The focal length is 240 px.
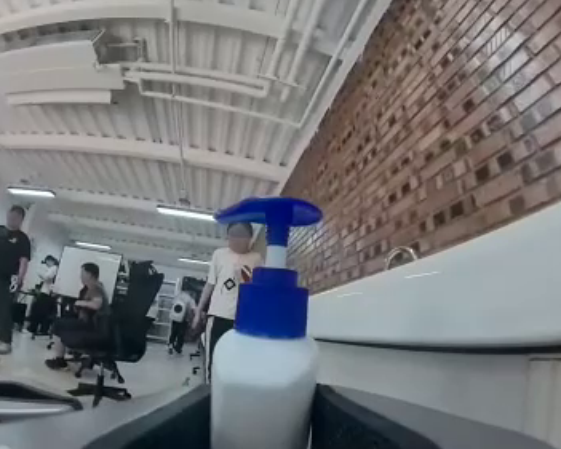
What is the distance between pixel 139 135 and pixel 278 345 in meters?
3.420

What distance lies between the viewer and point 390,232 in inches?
34.45

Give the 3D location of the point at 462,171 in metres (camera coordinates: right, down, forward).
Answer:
(0.509, -0.167, 0.607)

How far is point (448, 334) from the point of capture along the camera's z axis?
92 mm

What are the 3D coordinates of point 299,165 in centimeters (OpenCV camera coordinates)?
(18.7, -58.0, 238.8)

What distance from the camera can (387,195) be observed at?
0.941 m

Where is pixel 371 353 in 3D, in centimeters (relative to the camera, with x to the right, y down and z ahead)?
(8.4, 11.3, 18.9)

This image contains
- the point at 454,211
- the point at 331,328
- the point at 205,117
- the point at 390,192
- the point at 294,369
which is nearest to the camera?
the point at 294,369

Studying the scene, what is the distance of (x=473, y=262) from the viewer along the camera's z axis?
92 mm

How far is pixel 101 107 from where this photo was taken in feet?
7.576

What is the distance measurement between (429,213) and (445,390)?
28.14 inches

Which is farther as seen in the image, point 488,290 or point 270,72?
point 270,72

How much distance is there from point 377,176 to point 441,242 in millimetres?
479

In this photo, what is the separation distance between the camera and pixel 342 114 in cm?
155.7

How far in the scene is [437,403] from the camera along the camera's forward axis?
0.110m

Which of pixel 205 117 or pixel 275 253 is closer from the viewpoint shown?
pixel 275 253

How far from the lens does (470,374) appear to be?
9.8 cm

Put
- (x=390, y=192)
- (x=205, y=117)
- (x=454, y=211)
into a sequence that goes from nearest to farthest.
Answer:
(x=454, y=211)
(x=390, y=192)
(x=205, y=117)

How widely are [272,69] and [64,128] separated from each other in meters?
2.816

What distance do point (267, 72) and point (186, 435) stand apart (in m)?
2.271

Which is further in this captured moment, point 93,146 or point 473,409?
point 93,146

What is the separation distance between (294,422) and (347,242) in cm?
116.6

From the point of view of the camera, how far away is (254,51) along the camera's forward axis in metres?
1.795
